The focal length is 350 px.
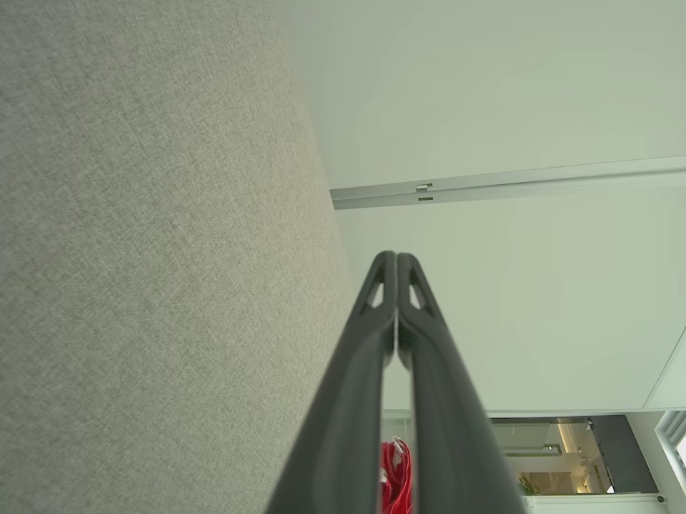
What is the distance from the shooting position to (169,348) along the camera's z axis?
6.77 inches

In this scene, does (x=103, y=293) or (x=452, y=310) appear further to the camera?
(x=452, y=310)

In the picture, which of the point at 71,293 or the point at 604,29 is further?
the point at 604,29

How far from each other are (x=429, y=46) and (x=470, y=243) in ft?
1.45

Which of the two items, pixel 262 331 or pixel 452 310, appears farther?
pixel 452 310

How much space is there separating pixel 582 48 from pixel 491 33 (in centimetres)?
15.8

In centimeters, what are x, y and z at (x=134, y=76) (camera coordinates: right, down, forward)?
(-8.8, -7.6, 15.1)

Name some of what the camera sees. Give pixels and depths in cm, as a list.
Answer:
- garment [398, 471]: 51.4 cm

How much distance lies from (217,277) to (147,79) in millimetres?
100

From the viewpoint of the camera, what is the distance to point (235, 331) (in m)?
0.21

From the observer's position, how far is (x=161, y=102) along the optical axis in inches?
6.46

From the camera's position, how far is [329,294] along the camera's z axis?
0.35 metres

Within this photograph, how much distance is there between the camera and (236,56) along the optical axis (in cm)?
21.5

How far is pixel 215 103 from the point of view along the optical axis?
0.646ft

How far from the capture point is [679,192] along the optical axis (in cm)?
64.4

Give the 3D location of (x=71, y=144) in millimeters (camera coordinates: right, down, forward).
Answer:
(-97, -40, 130)

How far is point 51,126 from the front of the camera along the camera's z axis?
4.87 inches

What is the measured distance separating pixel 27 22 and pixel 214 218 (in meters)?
0.10
